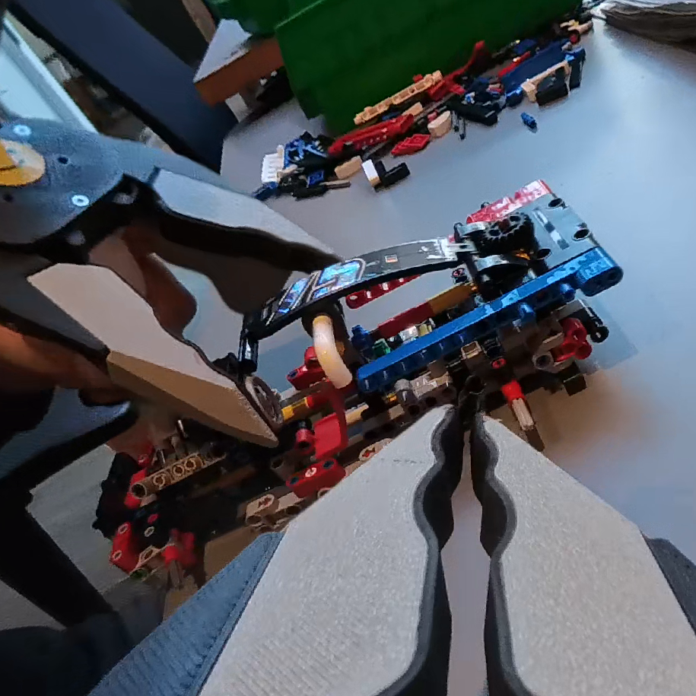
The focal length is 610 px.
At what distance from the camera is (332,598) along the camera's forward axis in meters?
0.08

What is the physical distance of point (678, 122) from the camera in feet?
1.19

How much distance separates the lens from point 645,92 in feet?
1.37

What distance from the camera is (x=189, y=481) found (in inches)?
10.81

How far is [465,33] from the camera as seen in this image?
0.64 m

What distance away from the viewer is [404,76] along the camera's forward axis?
2.163ft

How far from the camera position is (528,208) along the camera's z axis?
268 mm

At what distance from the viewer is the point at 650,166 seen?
0.34 meters

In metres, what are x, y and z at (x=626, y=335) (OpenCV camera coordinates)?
(0.119, -0.005, 0.248)

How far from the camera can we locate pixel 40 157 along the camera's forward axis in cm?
29.3
